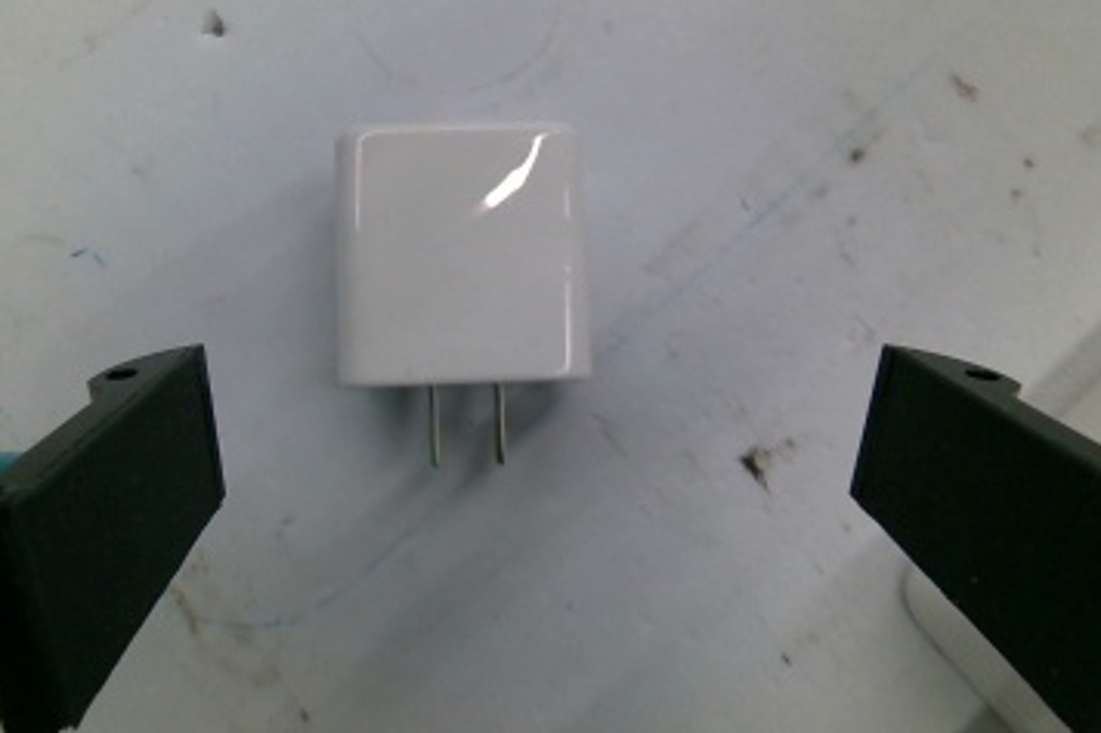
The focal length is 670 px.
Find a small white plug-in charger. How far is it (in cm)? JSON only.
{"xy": [459, 202], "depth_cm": 11.7}
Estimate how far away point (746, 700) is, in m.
0.145
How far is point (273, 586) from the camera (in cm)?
14.2
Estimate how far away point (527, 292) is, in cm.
11.7
